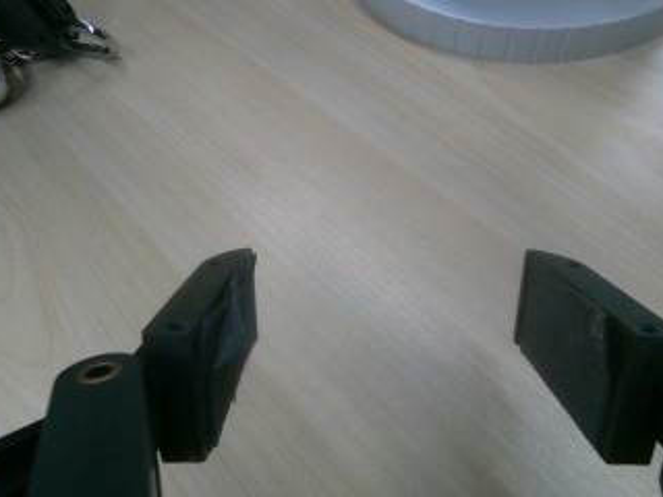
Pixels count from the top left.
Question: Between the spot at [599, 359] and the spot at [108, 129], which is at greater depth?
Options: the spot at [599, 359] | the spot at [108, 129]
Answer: the spot at [108, 129]

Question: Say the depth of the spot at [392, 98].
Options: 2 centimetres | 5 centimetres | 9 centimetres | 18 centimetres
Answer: 18 centimetres

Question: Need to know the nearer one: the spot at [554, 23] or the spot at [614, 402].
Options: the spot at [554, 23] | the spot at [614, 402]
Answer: the spot at [614, 402]

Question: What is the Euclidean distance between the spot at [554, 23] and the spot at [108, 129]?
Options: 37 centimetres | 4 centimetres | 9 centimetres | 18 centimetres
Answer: 18 centimetres

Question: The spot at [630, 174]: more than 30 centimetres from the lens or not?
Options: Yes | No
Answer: No

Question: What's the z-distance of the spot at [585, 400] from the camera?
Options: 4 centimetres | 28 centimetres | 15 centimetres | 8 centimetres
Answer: 8 centimetres

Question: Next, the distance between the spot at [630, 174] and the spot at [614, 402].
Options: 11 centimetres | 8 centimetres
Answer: 11 centimetres

